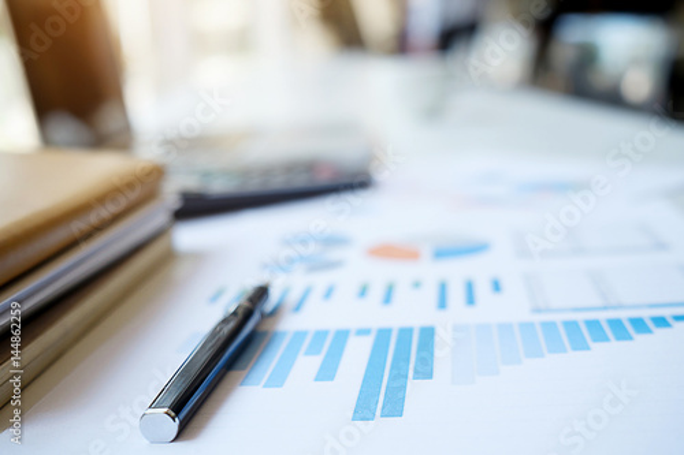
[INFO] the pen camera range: 342 mm
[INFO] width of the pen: 14 mm
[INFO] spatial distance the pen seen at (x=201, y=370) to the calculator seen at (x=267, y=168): 259 mm
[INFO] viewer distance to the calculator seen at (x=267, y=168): 585 mm
